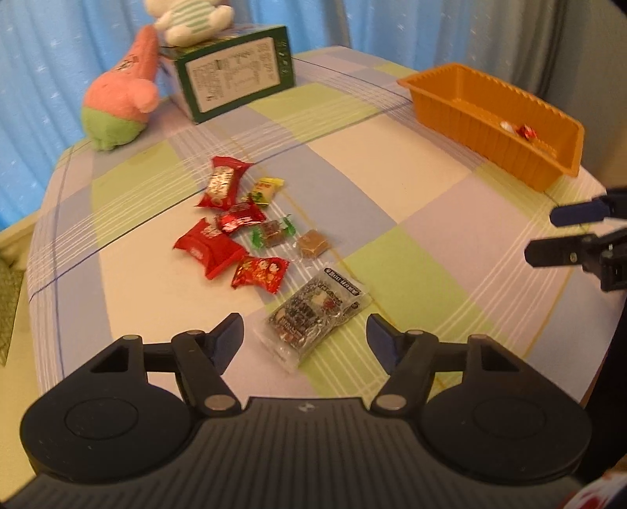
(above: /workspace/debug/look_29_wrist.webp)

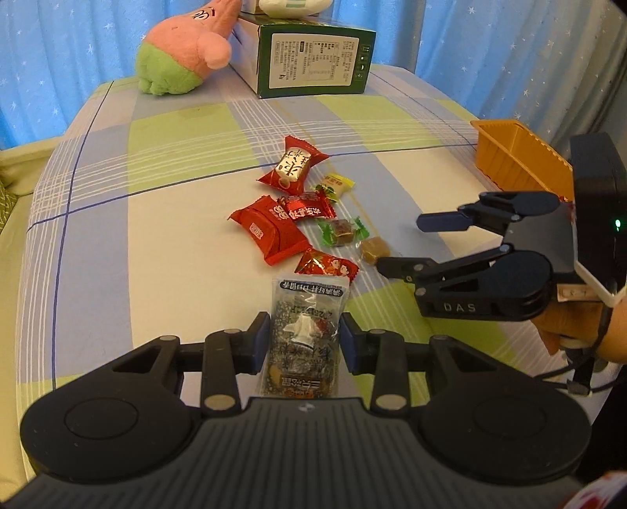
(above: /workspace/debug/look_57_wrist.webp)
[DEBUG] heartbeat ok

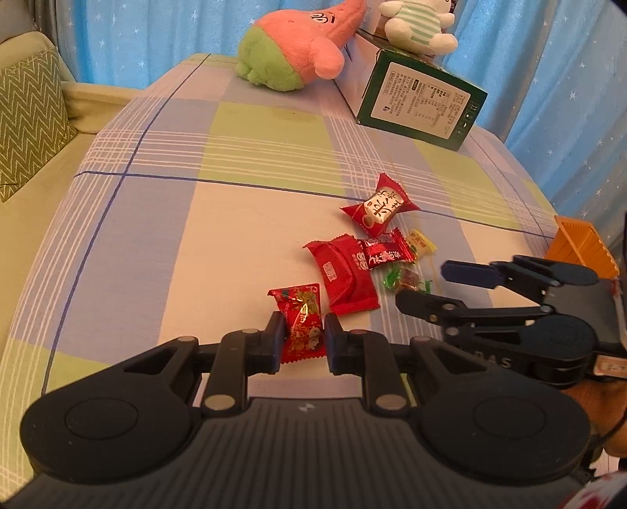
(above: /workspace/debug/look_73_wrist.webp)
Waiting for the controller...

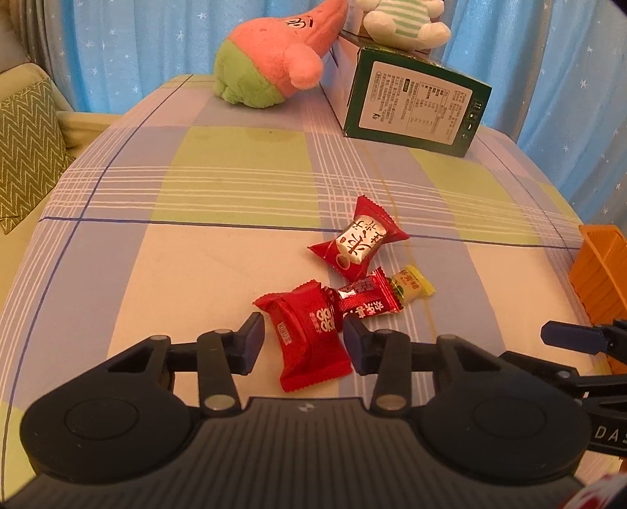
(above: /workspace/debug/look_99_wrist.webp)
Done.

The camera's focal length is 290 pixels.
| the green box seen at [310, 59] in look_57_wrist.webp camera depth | 0.396 m |
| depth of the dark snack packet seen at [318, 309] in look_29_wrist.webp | 0.209 m |
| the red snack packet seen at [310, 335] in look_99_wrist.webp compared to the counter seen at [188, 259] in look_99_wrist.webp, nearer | the red snack packet |
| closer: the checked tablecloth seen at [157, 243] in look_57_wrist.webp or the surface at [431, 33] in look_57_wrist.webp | the checked tablecloth seen at [157, 243] in look_57_wrist.webp |
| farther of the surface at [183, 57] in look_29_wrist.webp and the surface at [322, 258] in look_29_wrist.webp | the surface at [183, 57] in look_29_wrist.webp |
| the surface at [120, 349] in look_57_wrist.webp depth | 0.172 m |
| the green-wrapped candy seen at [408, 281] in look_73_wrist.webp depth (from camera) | 0.225 m |
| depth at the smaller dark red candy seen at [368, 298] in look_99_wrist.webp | 0.189 m |
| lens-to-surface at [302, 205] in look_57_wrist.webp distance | 0.261 m |
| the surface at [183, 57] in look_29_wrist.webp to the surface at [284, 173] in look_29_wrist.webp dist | 0.258 m |
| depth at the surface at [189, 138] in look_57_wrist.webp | 0.331 m |
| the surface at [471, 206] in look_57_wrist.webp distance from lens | 0.223 m |
